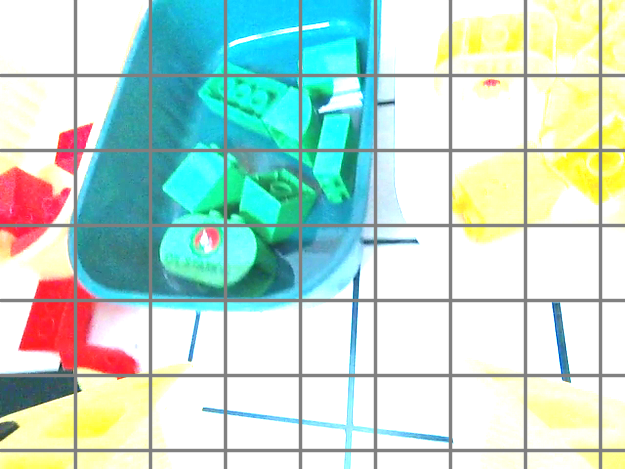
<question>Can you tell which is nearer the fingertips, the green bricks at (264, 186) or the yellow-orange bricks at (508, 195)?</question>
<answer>closer: the yellow-orange bricks</answer>
